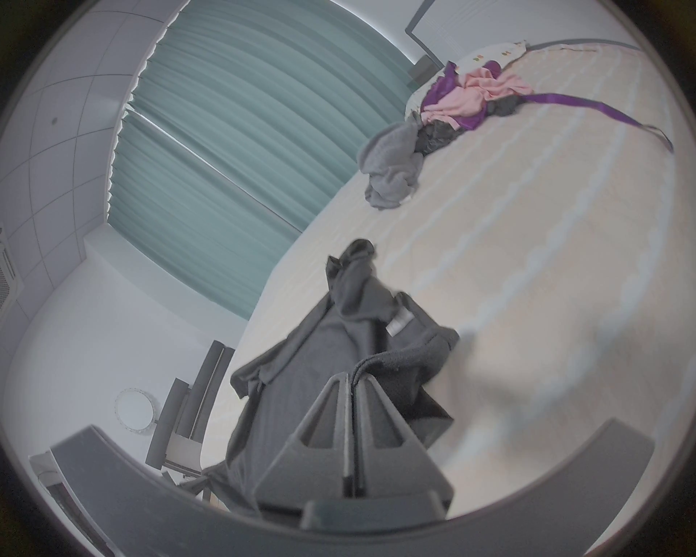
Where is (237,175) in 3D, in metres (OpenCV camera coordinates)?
(-0.951, -0.897, 1.365)

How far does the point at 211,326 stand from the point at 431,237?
8.855 ft

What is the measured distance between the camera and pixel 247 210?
156.2cm

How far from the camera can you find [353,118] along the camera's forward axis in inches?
45.60

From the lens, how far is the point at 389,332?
19.2 centimetres

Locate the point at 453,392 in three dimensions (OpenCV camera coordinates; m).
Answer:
(0.078, 0.083, 0.113)

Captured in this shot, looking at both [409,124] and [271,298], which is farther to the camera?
[271,298]

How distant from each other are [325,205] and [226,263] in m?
1.301

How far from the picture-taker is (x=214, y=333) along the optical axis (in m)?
2.039

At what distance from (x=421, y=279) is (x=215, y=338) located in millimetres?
2644

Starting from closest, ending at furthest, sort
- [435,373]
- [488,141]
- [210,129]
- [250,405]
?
1. [435,373]
2. [488,141]
3. [250,405]
4. [210,129]

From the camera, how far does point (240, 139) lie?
1184 millimetres

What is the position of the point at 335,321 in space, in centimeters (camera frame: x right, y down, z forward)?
(-1.8, 6.6, 29.1)

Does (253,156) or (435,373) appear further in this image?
(253,156)

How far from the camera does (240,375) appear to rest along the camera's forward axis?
374mm

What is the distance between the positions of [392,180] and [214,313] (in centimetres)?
270.4

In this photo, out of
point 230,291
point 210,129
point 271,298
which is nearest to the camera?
point 271,298

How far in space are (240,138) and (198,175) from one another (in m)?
0.560

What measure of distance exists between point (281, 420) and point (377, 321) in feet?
0.759

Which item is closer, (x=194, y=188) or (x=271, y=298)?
(x=271, y=298)

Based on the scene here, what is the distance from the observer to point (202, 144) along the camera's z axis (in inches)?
45.19

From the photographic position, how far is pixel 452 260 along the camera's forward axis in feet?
0.598

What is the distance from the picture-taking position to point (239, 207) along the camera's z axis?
1.540 metres
